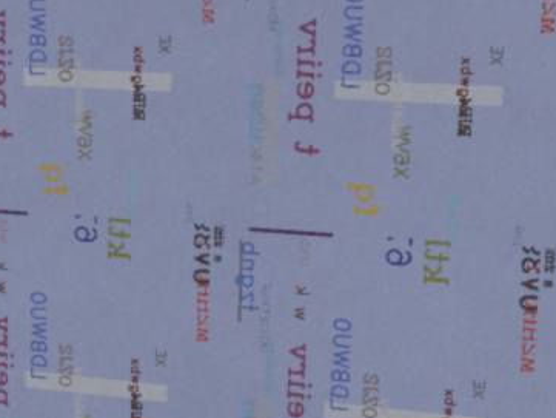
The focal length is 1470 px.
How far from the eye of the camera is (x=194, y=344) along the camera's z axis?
0.23 m

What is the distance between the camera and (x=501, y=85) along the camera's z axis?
21.6 centimetres

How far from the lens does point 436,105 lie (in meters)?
0.22

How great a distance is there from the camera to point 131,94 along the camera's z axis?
9.01 inches

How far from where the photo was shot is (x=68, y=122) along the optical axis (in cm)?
23.2

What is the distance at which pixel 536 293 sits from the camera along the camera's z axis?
0.724 ft

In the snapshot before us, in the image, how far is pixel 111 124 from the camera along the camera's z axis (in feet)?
0.76
